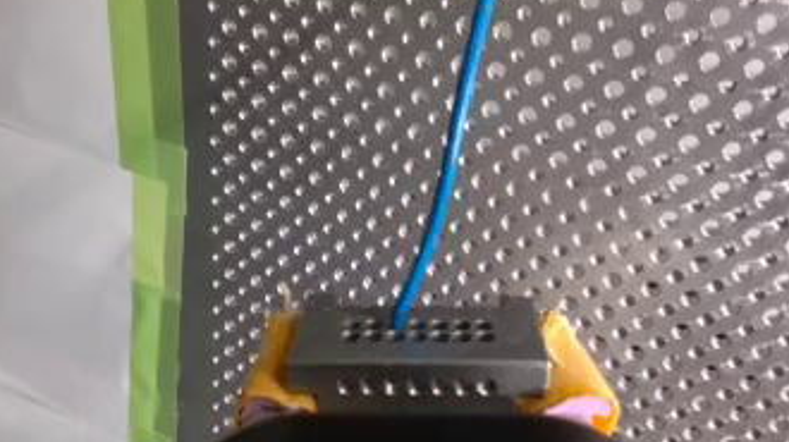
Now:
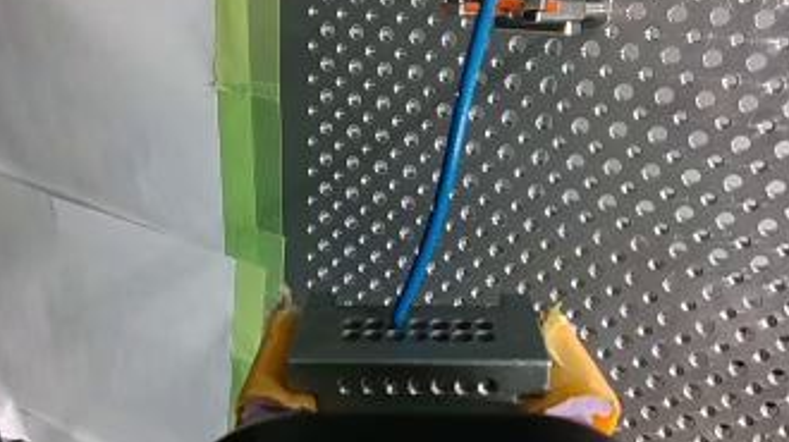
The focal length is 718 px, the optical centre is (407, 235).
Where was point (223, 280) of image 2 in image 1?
[120, 197]
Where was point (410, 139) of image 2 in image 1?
[321, 43]
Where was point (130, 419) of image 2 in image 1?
[24, 345]
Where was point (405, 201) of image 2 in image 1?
[316, 112]
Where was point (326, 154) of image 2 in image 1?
[229, 57]
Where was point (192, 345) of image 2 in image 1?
[88, 266]
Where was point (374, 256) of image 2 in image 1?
[283, 172]
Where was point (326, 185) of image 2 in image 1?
[230, 92]
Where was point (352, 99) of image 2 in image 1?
out of view
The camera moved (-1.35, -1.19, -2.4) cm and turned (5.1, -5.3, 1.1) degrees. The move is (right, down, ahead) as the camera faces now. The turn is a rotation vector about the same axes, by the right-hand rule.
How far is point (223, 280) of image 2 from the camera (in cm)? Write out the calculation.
In image 1: (120, 197)
Lens distortion: small
With the camera's turn undone = (120, 197) rotated by (-5.1, 5.3, -1.1) degrees = (195, 266)
Shift in x = 195 − 223 = -28 px
Pixels from centre = 195 − 407 = -212 px
Depth = (focal length × move right − pixels from centre × move ahead) / shift = (718 × (-1.35) − (-212) × (-2.4)) / (-28) = (-969.3 − 508.8) / (-28) = -1478.1 / (-28) = 52.8 cm
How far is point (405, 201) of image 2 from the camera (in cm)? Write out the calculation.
In image 1: (316, 112)
Lens distortion: small
With the camera's turn undone = (316, 112) rotated by (-5.1, 5.3, -1.1) degrees = (382, 179)
Shift in x = 382 − 405 = -23 px
Pixels from centre = 382 − 407 = -25 px
Depth = (focal length × move right − pixels from centre × move ahead) / shift = (718 × (-1.35) − (-25) × (-2.4)) / (-23) = (-969.3 − 60) / (-23) = -1029.3 / (-23) = 44.8 cm
